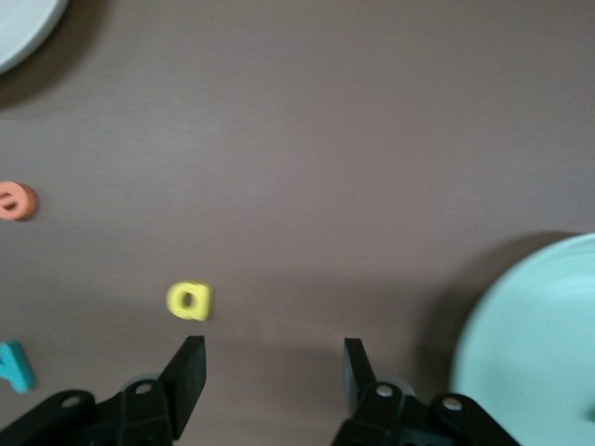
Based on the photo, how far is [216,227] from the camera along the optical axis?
0.244 m

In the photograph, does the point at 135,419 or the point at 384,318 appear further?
the point at 384,318

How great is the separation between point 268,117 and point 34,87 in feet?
0.528

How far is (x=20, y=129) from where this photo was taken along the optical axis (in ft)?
0.800

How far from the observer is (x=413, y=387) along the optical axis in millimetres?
243

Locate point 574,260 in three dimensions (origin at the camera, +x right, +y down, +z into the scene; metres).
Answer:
(0.175, 0.023, 0.228)

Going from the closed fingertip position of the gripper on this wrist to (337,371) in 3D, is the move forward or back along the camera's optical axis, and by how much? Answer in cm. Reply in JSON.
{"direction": "forward", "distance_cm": 8.1}

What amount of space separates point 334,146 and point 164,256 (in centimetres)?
13.8

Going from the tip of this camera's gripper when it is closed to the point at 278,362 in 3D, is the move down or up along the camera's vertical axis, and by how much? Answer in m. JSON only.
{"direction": "down", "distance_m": 0.035}

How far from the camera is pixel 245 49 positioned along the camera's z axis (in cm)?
24.1

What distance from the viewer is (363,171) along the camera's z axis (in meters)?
0.241

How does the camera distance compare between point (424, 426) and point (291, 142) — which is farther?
point (291, 142)

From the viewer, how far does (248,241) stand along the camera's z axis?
0.800ft

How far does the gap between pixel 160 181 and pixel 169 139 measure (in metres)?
0.029

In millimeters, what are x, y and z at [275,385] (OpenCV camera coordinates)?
(-17, 110, 246)

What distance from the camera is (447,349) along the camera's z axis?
242mm

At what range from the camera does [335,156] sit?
0.791 feet

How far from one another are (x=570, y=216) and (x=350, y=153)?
154 millimetres

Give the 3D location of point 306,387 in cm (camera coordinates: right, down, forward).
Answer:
(0.4, 11.2, 24.5)

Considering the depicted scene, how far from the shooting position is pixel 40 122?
24.4 cm

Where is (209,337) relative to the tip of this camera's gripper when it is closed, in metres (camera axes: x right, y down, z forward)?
(-0.051, 0.018, 0.082)

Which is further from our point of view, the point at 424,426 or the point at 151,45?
the point at 151,45

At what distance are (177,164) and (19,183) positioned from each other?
0.109 m

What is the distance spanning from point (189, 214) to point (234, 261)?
0.146 ft

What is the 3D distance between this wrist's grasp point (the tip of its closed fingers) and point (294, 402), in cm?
10.4
